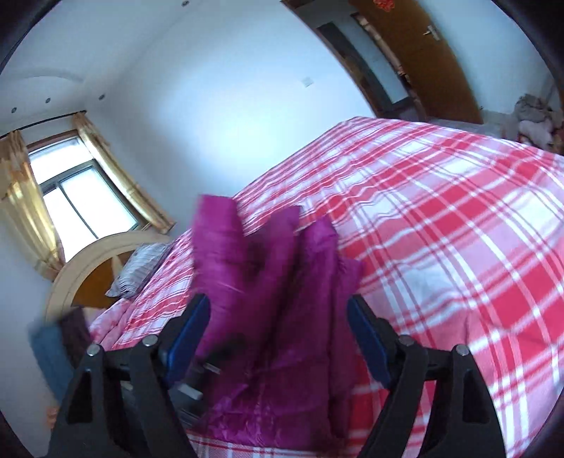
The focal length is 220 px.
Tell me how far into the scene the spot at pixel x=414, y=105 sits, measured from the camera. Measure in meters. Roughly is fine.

Approximately 2.74 m

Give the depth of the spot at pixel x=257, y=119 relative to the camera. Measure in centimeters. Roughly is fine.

Approximately 202 cm

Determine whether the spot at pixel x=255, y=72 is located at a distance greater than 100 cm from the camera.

Yes

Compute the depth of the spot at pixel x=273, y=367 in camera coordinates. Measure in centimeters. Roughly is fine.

Approximately 20 cm

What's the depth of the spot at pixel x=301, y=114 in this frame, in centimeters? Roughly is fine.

Approximately 196 cm

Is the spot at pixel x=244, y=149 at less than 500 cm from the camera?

Yes

